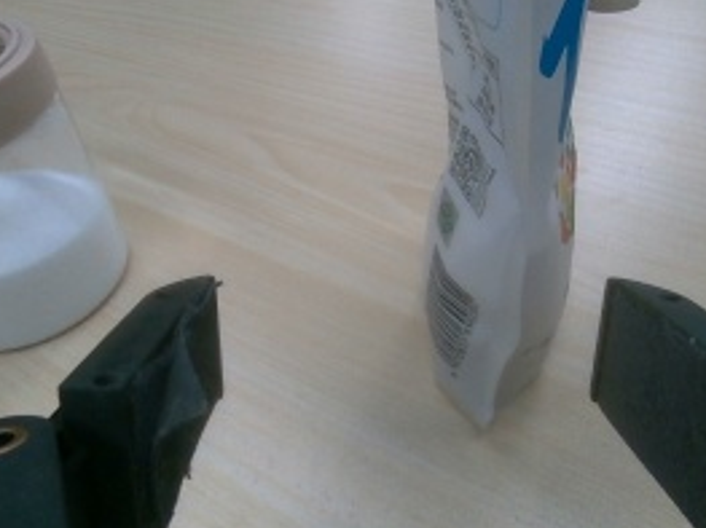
In terms of distance from the camera, by what margin does the point at (342, 68) exceed the point at (240, 154), in m? Reply in plain English. Answer: About 0.060 metres.
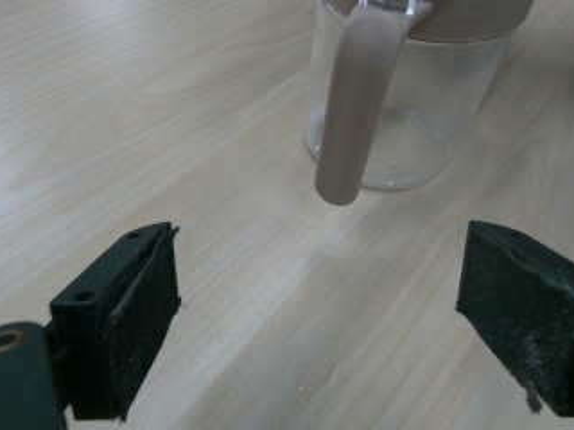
In terms of distance from the camera, by what margin does the point at (244, 197) exceed the point at (330, 142), in m? Reply in plain English. Answer: About 0.050 metres.
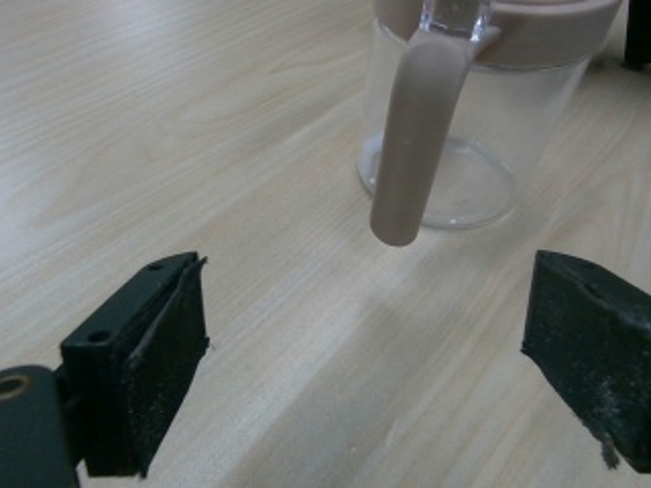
In terms of distance from the camera, by what margin does the point at (49, 159) exceed the point at (460, 279), in m? Reply in plain English. Answer: About 0.039 metres.
